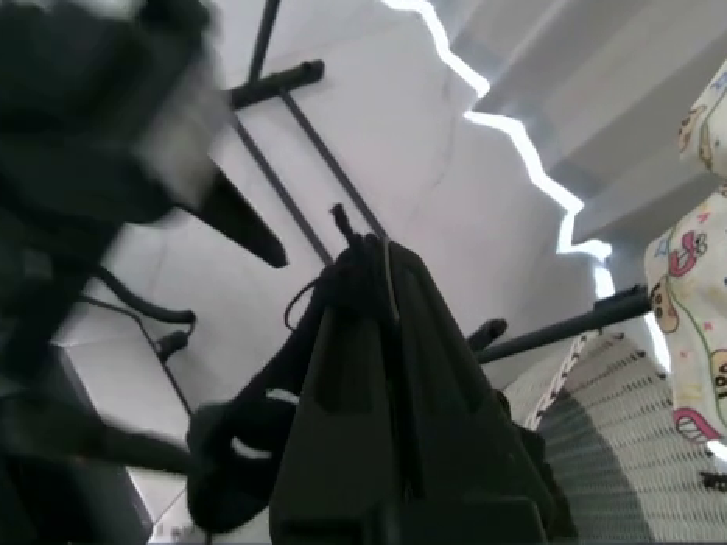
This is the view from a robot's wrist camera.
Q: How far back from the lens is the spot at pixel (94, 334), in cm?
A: About 59.2 centimetres
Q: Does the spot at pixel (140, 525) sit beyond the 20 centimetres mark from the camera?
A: Yep
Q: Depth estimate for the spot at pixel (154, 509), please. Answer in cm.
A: About 56.0 centimetres
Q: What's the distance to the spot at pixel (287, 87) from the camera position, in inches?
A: About 44.4 inches
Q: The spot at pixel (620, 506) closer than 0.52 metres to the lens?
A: Nope
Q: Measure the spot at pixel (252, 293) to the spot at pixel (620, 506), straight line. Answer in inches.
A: About 27.1 inches
